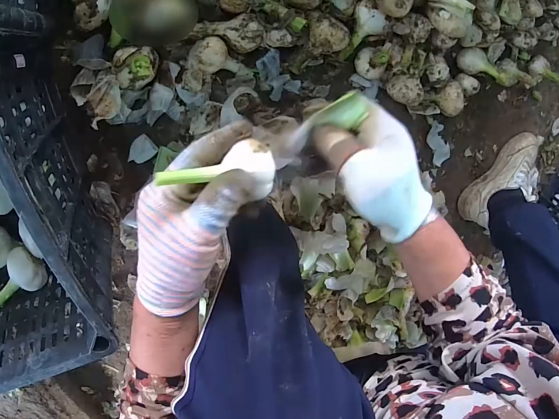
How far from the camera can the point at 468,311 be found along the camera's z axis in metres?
0.277

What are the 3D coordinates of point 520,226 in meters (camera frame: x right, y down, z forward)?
(0.413, 0.018, 0.455)

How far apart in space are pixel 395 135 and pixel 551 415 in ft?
0.802

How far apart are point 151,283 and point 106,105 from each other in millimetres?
234

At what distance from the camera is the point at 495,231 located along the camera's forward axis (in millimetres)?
516

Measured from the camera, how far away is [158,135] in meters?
0.416

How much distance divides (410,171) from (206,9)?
32.0 centimetres

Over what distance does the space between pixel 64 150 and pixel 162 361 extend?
11.56 inches

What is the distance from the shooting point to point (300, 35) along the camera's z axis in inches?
13.98

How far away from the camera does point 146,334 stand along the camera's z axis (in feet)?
0.827

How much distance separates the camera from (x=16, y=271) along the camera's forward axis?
1.035ft

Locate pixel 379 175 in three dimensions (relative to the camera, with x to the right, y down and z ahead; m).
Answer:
(0.079, -0.028, 0.252)

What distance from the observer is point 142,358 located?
0.845 ft

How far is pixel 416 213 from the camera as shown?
26.3cm

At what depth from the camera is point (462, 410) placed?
16.3 cm

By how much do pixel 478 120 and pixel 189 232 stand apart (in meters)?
0.569

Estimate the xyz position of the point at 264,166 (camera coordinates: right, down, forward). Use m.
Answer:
(-0.010, -0.030, 0.232)

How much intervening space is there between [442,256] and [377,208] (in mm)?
79
